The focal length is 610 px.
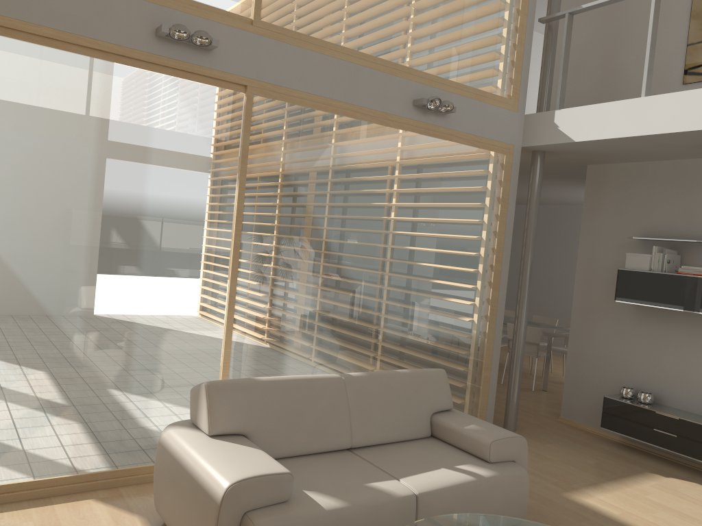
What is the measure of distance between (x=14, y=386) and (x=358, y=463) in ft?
6.58

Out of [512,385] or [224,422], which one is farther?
[512,385]

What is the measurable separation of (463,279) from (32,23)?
12.2 ft

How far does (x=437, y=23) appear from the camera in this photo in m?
4.97

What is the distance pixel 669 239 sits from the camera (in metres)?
5.38

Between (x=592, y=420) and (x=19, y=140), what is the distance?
18.2 feet

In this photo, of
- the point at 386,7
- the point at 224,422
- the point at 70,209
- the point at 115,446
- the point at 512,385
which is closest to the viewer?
the point at 224,422

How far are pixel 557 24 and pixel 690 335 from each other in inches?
122

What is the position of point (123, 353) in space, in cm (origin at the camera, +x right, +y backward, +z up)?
(-142, -379, -56)

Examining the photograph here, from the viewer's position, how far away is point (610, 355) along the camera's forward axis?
5991mm

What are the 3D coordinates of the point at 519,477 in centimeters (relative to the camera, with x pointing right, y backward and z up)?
(100, -360, -127)

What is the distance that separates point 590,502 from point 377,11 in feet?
12.8

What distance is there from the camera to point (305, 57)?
4.31 meters

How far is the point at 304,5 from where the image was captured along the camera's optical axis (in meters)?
4.27

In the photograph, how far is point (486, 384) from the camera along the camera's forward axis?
18.5 feet

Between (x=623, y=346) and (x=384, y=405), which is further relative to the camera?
(x=623, y=346)

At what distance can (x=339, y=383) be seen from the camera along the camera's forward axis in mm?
3708

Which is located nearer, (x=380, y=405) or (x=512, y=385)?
(x=380, y=405)

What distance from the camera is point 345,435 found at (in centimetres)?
361

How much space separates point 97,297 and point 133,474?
3.84 feet

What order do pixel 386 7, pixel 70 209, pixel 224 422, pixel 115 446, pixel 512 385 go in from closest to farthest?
pixel 224 422, pixel 70 209, pixel 115 446, pixel 386 7, pixel 512 385

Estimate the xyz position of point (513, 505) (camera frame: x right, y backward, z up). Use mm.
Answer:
(952, -3556, -1418)

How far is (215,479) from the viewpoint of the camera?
277 cm
